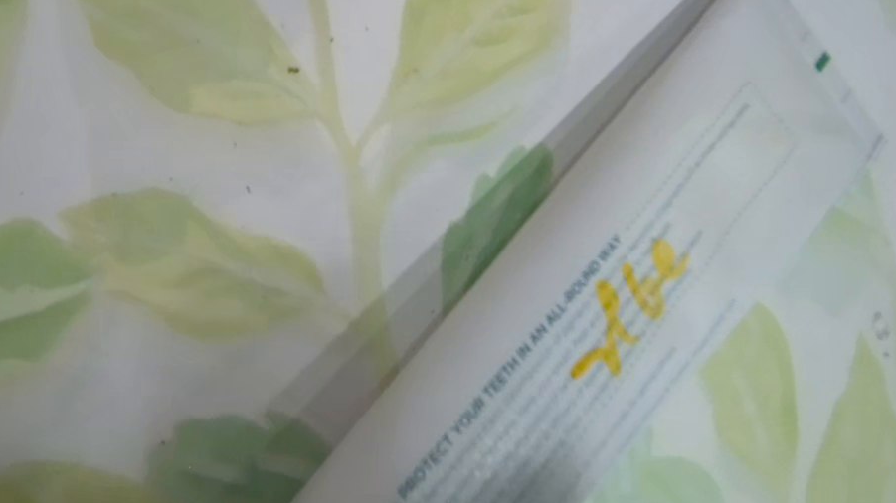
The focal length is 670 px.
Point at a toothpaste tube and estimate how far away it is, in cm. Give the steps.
Pixel: (558, 344)
Edges: (421, 348), (589, 490)
Size in the image = sqrt((589 - 421)^2 + (490 - 348)^2) = 220 px
True size ≈ 4.0 cm
Depth = focal length * true size / size in the image = 670 * 4.0 / 220 = 12.2 cm
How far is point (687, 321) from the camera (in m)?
0.131
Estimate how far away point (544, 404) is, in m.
0.119
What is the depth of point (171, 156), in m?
0.119
